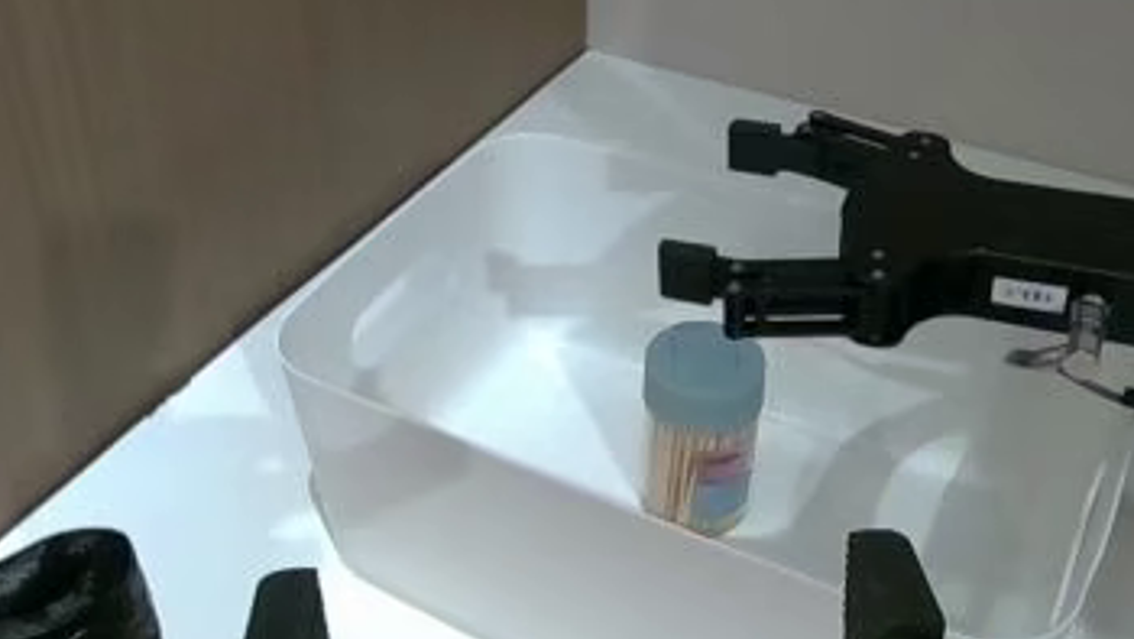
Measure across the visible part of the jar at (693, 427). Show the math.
Physical size ≈ 4.3 cm
Edge pixels: (649, 424), (756, 433)
Size in pixels = √((756 - 649)² + (433 - 424)²) = 107 px
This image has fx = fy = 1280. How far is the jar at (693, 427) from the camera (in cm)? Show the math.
Distance = focal length · physical size / size in pixels = 1280 · 4.3 / 107 = 51.4 cm
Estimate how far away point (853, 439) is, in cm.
59.9
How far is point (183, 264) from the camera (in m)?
0.619
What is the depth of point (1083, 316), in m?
0.384
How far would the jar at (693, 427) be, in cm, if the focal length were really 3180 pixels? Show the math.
Distance = focal length · physical size / size in pixels = 3180 · 4.3 / 107 = 127.8 cm
